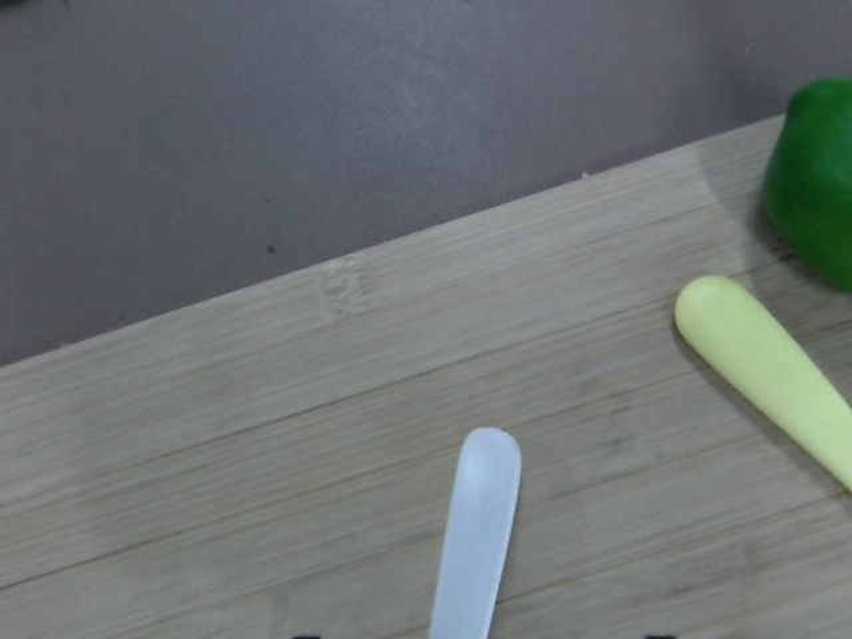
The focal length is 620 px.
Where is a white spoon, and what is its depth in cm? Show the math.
Position in the image: (486, 485)
Edges: (446, 530), (508, 541)
Span in pixels = √((508 - 446)² + (541 - 530)²) = 63 px
True span ≈ 1.7 cm
Distance = focal length × true span / span in pixels = 620 × 1.7 / 63 = 16.7 cm
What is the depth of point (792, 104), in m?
0.158
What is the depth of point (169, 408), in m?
0.183
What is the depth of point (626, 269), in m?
0.181
